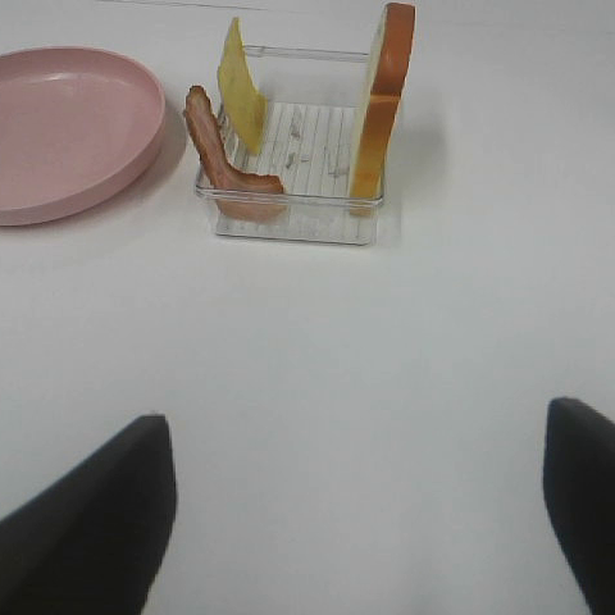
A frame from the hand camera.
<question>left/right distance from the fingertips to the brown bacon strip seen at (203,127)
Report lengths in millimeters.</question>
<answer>left by 93</answer>
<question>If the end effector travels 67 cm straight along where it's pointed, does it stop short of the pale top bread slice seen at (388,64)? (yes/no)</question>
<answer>no</answer>
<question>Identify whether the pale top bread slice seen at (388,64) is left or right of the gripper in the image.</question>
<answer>right</answer>
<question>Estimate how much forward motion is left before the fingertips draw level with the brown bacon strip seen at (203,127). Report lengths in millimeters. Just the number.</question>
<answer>351</answer>
